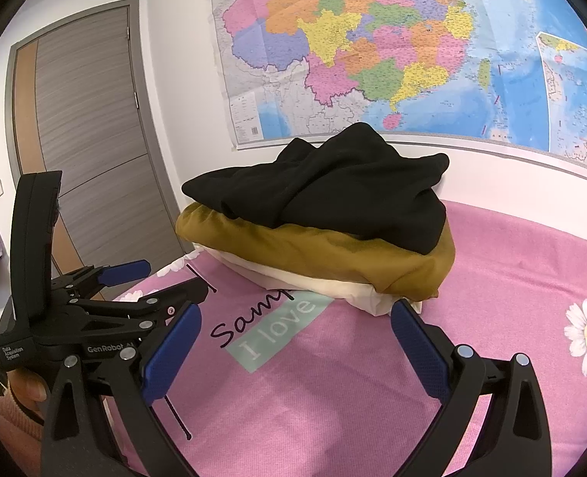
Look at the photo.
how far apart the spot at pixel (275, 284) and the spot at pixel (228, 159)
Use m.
0.585 meters.
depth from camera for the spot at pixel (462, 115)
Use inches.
9.8 inches.
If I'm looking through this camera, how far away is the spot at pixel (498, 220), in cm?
26.7 centimeters.
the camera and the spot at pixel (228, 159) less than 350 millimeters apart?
Nope.
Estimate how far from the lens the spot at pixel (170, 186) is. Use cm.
120.0 centimeters.
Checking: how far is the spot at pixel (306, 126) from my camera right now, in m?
0.475 meters.
